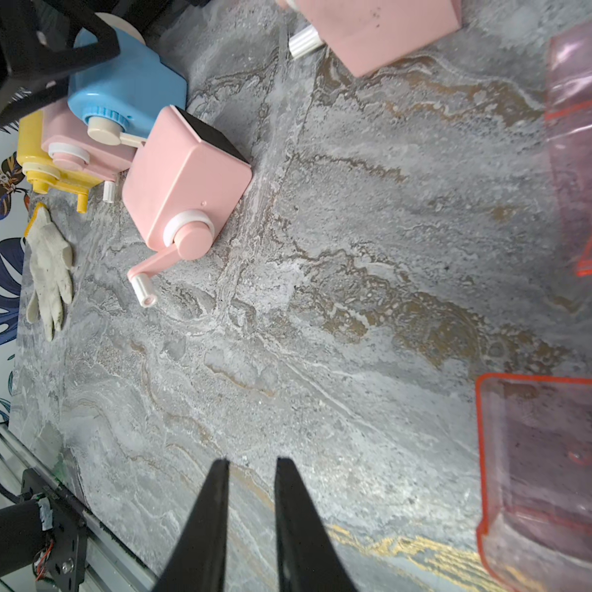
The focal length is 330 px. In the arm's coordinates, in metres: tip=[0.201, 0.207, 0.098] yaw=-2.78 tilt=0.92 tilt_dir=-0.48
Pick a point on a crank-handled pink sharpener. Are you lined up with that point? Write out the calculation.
Crank-handled pink sharpener: pixel (186, 180)
Going straight down, the gripper lands at: (379, 428)
Offset right in the image ≈ -0.093 m
Offset up in the image ≈ 0.132 m
Image right, in the arm's axes = (cos(yaw), sin(yaw)) = (cos(-2.78), sin(-2.78)) = (-0.935, -0.354)
Image up, in the arm's axes = (-sin(yaw), cos(yaw)) = (0.354, -0.935)
Move = offset right * image right + offset up * image up = -0.093 * (-0.935, -0.354) + 0.132 * (0.354, -0.935) = (0.134, -0.090) m
Goal = tip + move = (0.201, 0.207) + (0.134, -0.090) = (0.335, 0.117) m
Length of the move = sqrt(0.134^2 + (-0.090)^2) = 0.161 m
Lined up (within 0.02 m)? 0.161 >= 0.02, so no
